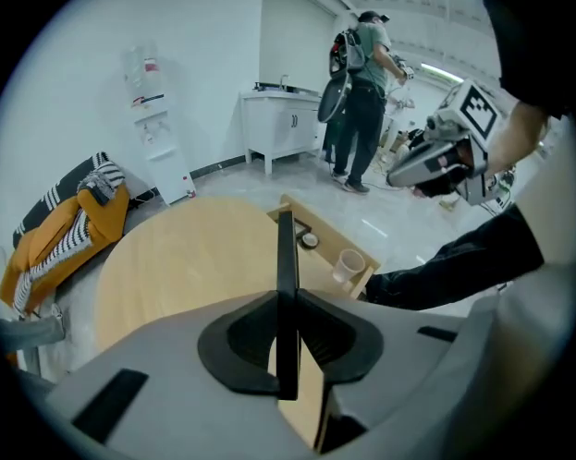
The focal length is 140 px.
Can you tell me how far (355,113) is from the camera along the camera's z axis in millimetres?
898

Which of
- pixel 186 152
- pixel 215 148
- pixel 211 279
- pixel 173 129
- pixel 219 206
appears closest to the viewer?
pixel 211 279

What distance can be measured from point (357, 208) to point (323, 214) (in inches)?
13.82

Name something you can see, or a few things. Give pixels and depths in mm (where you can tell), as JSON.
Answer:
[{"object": "person", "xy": [361, 94]}, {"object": "white cabinet", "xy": [284, 121], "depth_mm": 1109}, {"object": "orange striped cushion", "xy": [70, 228]}]

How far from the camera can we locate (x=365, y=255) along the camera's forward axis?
1.133 ft

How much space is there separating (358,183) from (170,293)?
1.52 m

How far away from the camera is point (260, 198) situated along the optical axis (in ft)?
3.62

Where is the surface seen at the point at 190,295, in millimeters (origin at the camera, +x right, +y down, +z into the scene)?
(-169, 115, 204)

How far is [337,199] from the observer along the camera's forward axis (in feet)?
3.88

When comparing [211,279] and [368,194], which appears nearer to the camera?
[211,279]

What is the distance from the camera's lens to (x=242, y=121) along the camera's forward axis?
119.4 centimetres

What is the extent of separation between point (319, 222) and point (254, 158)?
5.133 ft

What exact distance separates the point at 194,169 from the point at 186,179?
1.329 ft

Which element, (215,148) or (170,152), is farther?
(215,148)

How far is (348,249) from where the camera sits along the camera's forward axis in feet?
1.16

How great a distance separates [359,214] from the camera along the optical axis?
1.07 meters

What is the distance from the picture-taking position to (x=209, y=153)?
1222 mm

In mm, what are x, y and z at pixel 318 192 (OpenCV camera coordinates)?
(276, -339, 1222)
